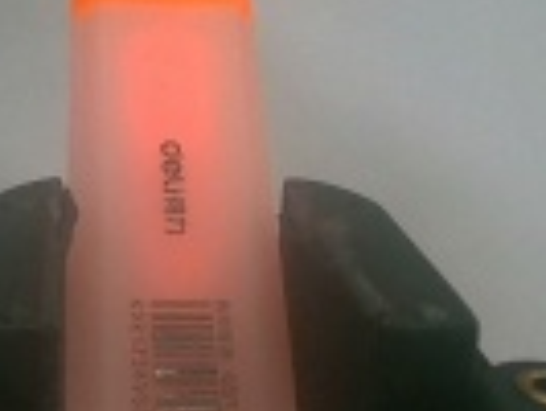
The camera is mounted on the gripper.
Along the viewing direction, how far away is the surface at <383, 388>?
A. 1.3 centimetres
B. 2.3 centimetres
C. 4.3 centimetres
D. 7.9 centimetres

D.

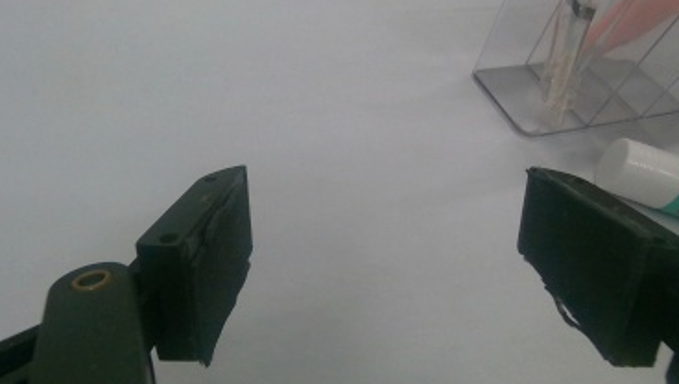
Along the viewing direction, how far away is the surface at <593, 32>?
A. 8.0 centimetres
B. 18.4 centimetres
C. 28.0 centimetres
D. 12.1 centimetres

B.

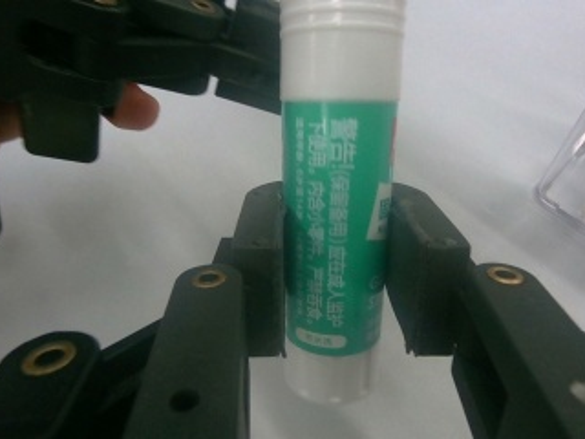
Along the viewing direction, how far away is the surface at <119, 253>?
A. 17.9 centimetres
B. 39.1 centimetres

A.

